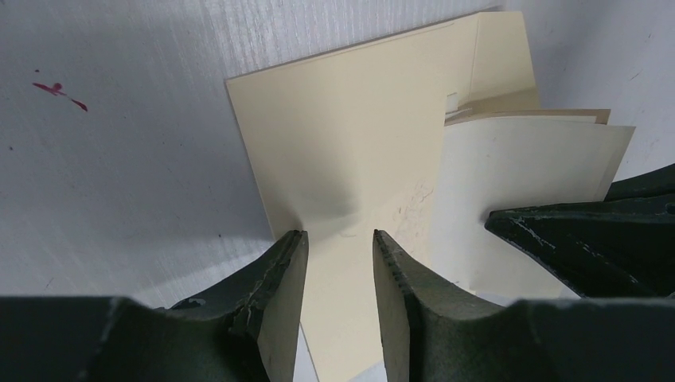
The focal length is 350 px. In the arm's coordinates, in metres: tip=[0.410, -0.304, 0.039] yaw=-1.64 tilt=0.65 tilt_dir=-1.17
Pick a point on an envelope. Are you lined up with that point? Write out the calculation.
Envelope: at (350, 135)
Going straight down, the gripper lands at: (324, 222)
Offset right in the image ≈ 0.013 m
Offset up in the image ≈ 0.039 m
Image right, in the arm's axes = (cos(yaw), sin(yaw)) = (cos(-1.64), sin(-1.64)) = (-0.069, -0.998)
Image up, in the arm's axes = (-sin(yaw), cos(yaw)) = (0.998, -0.069)
Move = offset right × image right + offset up × image up = 0.013 × (-0.069, -0.998) + 0.039 × (0.998, -0.069) = (0.038, -0.016) m
Target = tip + move = (0.410, -0.304) + (0.038, -0.016) = (0.448, -0.320) m
Distance to move = √(0.038² + (-0.016)²) = 0.041 m
Lined up (within 0.02 m)? 0.041 ≥ 0.02, so no
